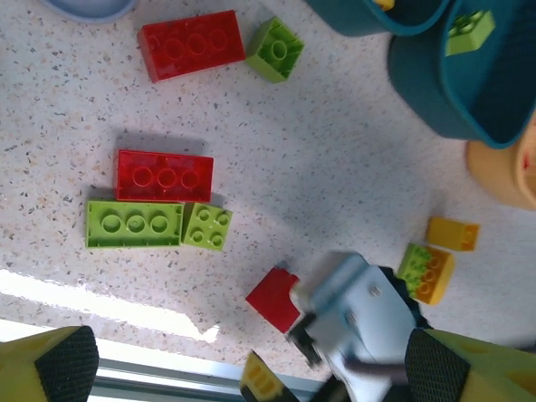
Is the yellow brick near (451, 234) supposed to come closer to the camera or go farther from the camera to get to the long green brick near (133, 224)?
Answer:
closer
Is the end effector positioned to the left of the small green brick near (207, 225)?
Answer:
nope
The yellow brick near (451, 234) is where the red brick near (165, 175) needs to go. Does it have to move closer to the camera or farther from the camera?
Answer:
farther
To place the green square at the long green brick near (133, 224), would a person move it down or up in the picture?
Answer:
down
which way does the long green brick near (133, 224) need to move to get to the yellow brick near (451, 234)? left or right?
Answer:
right
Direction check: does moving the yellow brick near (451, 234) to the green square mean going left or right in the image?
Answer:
left
